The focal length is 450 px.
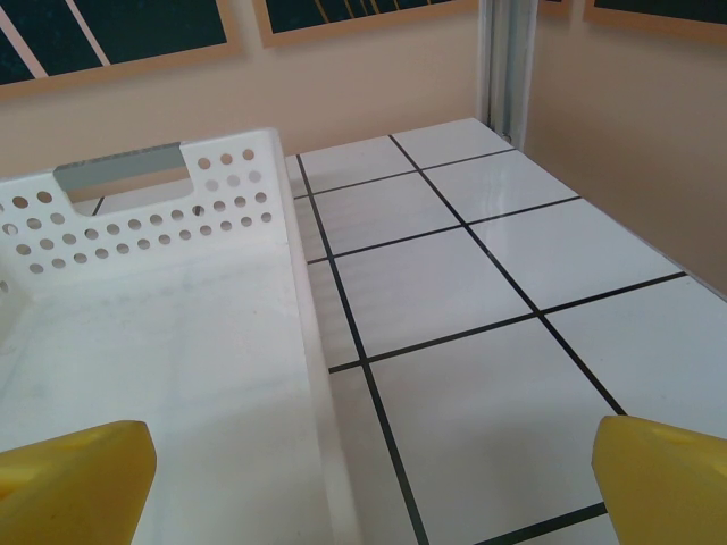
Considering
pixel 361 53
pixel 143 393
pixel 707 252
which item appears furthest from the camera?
pixel 361 53

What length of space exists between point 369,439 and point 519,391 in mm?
73

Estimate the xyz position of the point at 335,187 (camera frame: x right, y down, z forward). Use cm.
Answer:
(-2.4, -7.9, 39.6)

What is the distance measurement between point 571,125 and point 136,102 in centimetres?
40.4

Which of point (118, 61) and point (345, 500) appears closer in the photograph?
point (345, 500)

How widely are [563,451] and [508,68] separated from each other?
407 mm

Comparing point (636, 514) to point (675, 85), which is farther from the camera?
point (675, 85)

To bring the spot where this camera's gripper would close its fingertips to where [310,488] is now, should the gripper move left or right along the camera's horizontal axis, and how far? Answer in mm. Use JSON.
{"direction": "left", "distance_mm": 23}

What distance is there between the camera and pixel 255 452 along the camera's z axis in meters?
0.198

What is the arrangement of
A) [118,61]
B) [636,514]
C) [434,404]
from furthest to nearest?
[118,61] → [434,404] → [636,514]

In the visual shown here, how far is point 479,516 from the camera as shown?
168 mm

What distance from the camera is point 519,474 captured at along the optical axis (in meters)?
0.179

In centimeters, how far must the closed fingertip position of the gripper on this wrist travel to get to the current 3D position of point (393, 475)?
10.4

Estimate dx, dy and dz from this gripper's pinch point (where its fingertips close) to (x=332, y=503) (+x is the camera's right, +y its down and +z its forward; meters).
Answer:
(-0.009, 0.014, 0.003)

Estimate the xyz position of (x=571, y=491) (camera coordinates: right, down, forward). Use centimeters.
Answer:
(8.0, 8.2, 17.1)

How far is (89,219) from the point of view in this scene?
0.297m

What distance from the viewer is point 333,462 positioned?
0.338ft

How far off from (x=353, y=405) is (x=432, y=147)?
0.303 meters

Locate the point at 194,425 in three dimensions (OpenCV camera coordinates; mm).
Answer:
(-80, 71, 213)

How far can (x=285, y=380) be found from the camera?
227 mm

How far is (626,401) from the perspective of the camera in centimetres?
19.7

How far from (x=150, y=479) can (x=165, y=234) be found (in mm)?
254

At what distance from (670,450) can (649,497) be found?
0.034 ft

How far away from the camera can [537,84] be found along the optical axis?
44.6cm

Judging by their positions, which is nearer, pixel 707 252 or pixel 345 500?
pixel 345 500

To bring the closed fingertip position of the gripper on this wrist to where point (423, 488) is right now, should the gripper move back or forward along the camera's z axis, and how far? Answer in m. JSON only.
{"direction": "forward", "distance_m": 0.086}

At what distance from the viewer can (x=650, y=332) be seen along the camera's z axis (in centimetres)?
22.6
